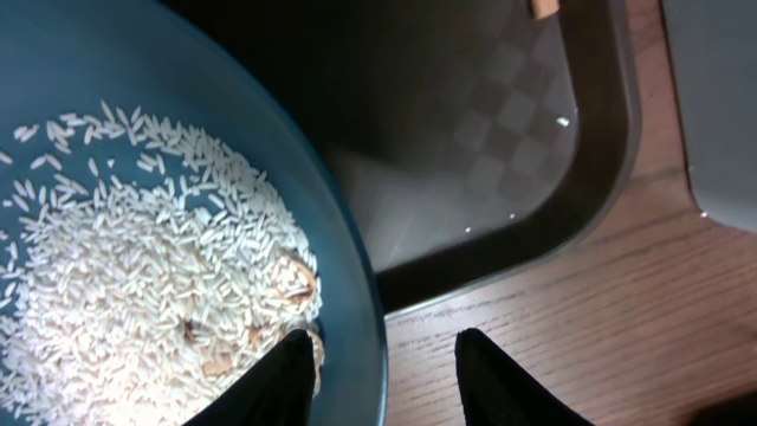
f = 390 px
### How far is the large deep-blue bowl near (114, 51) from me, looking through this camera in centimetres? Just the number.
11.1

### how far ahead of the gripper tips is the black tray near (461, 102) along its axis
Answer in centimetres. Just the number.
7.0

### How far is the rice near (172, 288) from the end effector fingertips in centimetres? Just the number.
8.1

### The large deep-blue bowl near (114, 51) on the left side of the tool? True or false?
True

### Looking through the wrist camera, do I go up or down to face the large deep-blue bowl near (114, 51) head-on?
up

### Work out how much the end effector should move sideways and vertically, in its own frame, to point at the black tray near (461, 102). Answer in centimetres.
3.0 right; 4.8 up

